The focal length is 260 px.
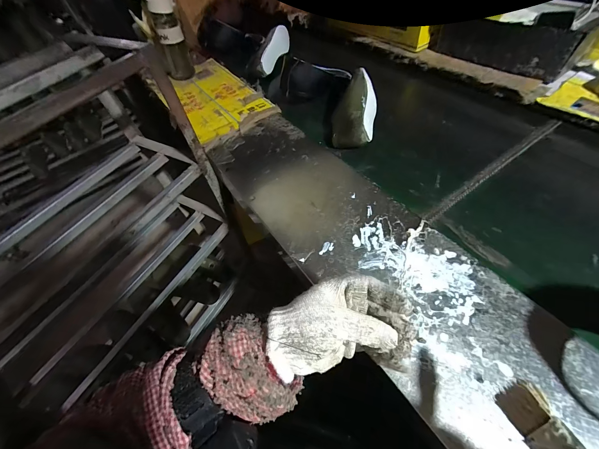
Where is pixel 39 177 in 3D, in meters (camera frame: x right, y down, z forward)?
(-1.331, -0.243, 1.332)

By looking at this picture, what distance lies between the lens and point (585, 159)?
514 mm

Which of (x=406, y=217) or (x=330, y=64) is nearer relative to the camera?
(x=406, y=217)

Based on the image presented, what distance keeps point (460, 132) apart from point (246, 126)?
50.2cm

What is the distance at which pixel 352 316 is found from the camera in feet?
0.798

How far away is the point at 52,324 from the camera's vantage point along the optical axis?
0.610 m

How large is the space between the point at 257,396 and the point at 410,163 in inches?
20.04

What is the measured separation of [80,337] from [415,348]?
2.242 ft

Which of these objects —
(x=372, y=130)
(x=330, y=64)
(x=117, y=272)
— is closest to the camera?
(x=372, y=130)

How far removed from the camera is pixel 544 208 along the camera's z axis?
0.428 metres

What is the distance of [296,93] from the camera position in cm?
69.5

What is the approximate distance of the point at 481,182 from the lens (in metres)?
0.495

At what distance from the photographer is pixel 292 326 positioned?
24.1 centimetres

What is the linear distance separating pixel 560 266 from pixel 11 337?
2.649ft

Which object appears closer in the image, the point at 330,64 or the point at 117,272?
the point at 117,272

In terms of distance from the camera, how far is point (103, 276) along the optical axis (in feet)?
2.205

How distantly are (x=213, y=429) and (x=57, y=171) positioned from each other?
1767 millimetres

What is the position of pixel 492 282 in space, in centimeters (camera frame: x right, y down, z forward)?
(27.4, 8.2, 36.8)

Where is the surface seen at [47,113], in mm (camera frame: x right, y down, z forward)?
(-303, -133, 313)

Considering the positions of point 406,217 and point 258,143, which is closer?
point 406,217

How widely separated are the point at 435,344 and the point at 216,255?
2.435ft

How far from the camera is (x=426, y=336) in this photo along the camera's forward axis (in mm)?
332

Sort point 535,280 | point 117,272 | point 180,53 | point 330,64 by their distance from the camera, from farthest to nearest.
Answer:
1. point 330,64
2. point 180,53
3. point 117,272
4. point 535,280
